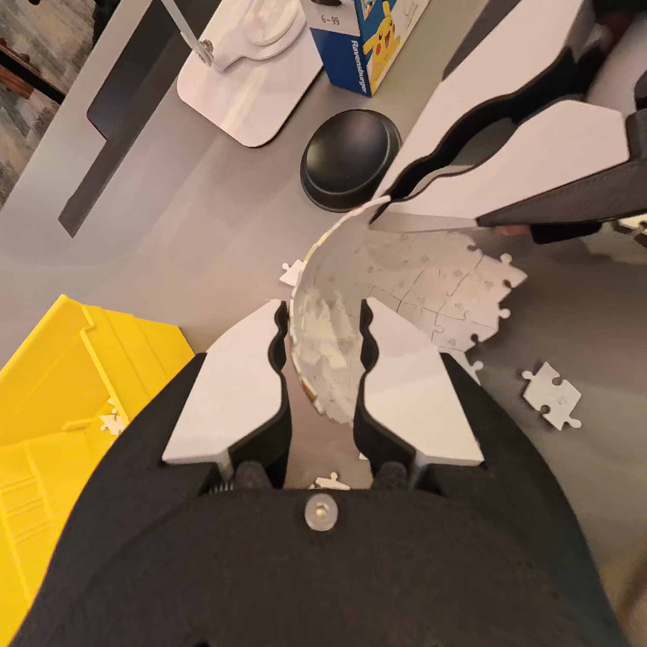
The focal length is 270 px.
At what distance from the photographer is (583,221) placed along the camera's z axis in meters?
0.084

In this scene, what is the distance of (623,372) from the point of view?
0.550 feet

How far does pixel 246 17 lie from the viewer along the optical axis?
0.277 meters

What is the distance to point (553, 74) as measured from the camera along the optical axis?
0.283ft

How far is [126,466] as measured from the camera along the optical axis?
6.0 centimetres

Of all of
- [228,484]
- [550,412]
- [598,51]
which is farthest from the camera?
[550,412]

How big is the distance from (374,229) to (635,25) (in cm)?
10.4

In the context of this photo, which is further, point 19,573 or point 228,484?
point 19,573

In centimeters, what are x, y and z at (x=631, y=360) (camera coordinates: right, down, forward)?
(18.9, 2.3, 16.7)

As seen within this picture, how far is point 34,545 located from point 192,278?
0.905ft

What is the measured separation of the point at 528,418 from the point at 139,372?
277 millimetres

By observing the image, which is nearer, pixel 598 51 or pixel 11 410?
pixel 598 51

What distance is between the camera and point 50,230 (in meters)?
0.385

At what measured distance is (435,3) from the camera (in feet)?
0.735

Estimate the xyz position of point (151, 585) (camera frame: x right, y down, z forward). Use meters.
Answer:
(-0.026, 0.039, 0.041)

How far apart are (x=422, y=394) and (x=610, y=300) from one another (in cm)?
18.4

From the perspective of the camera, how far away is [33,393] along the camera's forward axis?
0.243 meters
